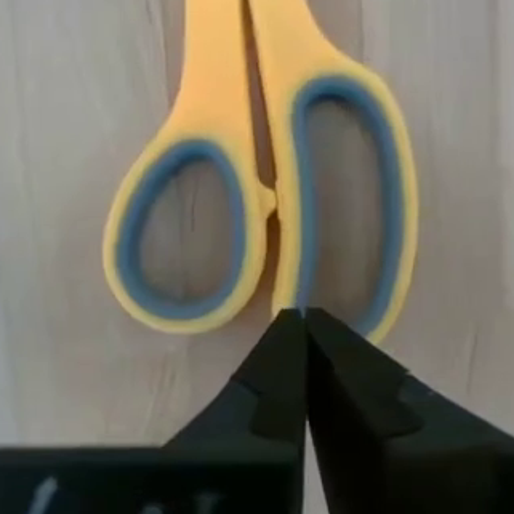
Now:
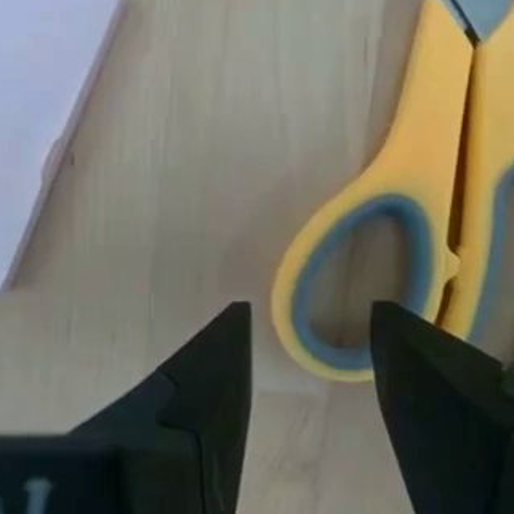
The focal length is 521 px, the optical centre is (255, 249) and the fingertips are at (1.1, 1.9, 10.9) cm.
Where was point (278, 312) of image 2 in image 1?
[113, 280]
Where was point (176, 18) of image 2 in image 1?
out of view
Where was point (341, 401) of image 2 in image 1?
[201, 355]
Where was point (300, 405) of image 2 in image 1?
[162, 366]
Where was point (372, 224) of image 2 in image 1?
[190, 173]
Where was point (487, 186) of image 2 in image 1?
[281, 114]
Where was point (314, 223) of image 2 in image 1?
[126, 183]
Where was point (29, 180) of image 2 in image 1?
out of view
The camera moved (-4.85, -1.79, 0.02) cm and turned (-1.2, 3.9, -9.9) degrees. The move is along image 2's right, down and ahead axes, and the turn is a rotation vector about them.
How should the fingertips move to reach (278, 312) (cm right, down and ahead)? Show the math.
Match in image 1: (113, 280)
Lens distortion: small
Without the rotation = (113, 280) rotated by (1.2, -3.9, 9.9) degrees = (72, 241)
Parallax in x = 72 − 278 = -206 px
Pixels from centre = 72 − 255 = -183 px
Depth = (focal length × move right − pixels from centre × move ahead) ÷ parallax = (521 × (-4.85) − (-183) × 0.02) ÷ (-206) = (-2526.85 − (-3.66)) ÷ (-206) = -2523.19 ÷ (-206) = 12.2 cm
Right of the camera = (x − centre x) × depth ÷ focal length = (278 − 255) × 12.2 ÷ 521 = 0.5 cm
Down from the camera = (y − centre y) × depth ÷ focal length = (312 − 249) × 12.2 ÷ 521 = 1.5 cm
Offset = (right, down, depth) − fingertips = (0.5, 1.5, 12.2) − (1.1, 1.9, 10.9) = (-0.6, -0.4, 1.3) cm
Is that point where the fingertips would close? maybe
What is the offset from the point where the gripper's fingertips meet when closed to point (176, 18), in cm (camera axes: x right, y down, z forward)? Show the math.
Match in image 1: out of view, so can't triangulate
Estimated depth ≈ 11.7 cm
Right of the camera = (x − centre x) × depth ÷ focal length = (176 − 255) × 11.7 ÷ 521 = -1.8 cm
Down from the camera = (y − centre y) × depth ÷ focal length = (18 − 249) × 11.7 ÷ 521 = -5.2 cm
Offset = (right, down, depth) − fingertips = (-1.8, -5.2, 11.7) − (1.1, 1.9, 10.9) = (-2.9, -7.1, 0.8) cm
Is that point where the fingertips would close? no
